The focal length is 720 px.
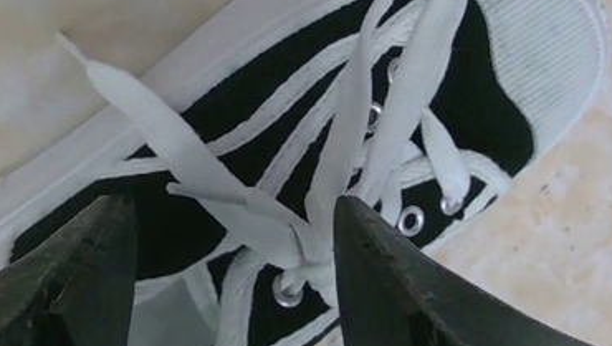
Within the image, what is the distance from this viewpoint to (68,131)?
21.0 cm

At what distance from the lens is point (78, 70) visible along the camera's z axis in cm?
20.6

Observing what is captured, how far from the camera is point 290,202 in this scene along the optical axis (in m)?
0.176

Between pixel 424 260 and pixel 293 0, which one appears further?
pixel 293 0

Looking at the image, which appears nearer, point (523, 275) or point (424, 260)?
point (424, 260)

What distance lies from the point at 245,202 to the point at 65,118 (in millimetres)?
78

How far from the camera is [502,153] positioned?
222 millimetres

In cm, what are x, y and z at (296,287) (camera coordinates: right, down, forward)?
(-0.3, 2.7, 17.4)

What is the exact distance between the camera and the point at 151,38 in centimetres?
21.1

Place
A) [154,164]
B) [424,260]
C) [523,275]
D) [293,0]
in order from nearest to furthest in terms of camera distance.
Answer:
1. [424,260]
2. [154,164]
3. [293,0]
4. [523,275]

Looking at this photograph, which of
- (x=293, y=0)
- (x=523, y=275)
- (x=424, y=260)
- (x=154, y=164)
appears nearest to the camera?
(x=424, y=260)

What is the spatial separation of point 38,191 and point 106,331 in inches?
3.00

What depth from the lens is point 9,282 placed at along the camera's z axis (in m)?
0.094

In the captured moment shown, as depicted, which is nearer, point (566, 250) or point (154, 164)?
point (154, 164)

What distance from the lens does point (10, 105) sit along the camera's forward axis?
0.658ft

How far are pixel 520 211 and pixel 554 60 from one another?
0.089 m

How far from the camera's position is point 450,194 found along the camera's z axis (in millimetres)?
205

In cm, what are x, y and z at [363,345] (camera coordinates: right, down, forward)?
(0.8, 2.6, 11.5)

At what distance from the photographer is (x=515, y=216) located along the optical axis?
29.4 centimetres

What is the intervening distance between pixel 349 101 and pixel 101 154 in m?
0.064

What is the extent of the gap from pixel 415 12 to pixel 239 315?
0.305ft

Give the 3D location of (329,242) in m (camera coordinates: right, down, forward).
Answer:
(0.005, 0.016, 0.171)

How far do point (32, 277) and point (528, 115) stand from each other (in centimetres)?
16.7
